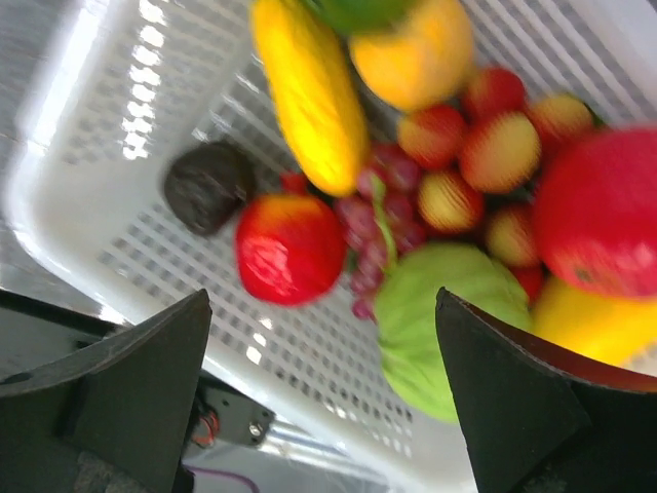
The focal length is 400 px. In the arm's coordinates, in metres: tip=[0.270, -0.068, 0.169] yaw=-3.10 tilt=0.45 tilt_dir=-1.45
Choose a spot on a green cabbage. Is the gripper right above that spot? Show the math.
Green cabbage: at (459, 267)
Spot straight below the gripper: (329, 209)
Gap right in the image ≈ 0.071 m
Gap up in the image ≈ -0.019 m
Image right, in the arm's axes = (cos(yaw), sin(yaw)) = (cos(-3.10), sin(-3.10)) = (-0.999, -0.042)
Image up, in the arm's axes = (-sin(yaw), cos(yaw)) = (0.042, -0.999)
Move = gap right × image right + gap up × image up = 0.071 × (-0.999, -0.042) + (-0.019) × (0.042, -0.999) = (-0.072, 0.016) m
New position = tip + move = (0.270, -0.068) + (-0.072, 0.016) = (0.198, -0.052) m
Length of the move = √((-0.072)² + 0.016²) = 0.074 m
Lined up (within 0.02 m)? 0.074 ≥ 0.02, so no
